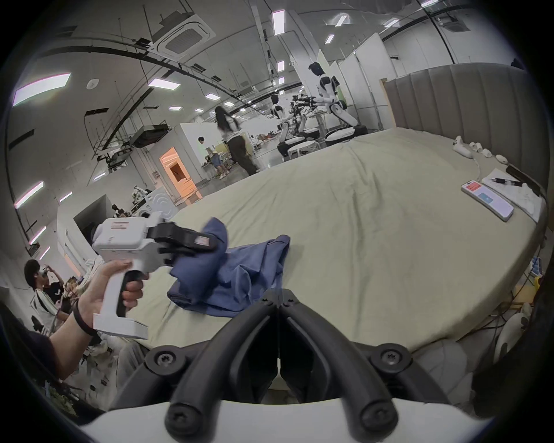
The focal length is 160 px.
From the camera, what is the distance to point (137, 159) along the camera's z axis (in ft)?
17.97

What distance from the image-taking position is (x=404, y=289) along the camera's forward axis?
15.8cm

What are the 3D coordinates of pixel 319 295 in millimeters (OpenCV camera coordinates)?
(60, 104, 213)

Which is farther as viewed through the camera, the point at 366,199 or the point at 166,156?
the point at 166,156

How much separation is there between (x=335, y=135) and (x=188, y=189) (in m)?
7.32

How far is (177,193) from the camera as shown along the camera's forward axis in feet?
23.32

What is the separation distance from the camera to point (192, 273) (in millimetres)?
245

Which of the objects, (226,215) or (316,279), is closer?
(316,279)

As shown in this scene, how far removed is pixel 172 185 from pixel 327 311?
342.28 inches

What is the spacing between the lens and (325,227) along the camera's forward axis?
0.33 meters

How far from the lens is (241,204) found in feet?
2.23

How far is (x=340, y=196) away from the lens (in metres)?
0.41

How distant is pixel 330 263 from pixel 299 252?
0.07 meters

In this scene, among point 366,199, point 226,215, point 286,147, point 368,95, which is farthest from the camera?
point 286,147

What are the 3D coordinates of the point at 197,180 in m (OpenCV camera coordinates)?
(-3.754, -1.939, 7.009)

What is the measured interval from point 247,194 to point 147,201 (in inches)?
97.22

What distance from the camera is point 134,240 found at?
0.20 metres
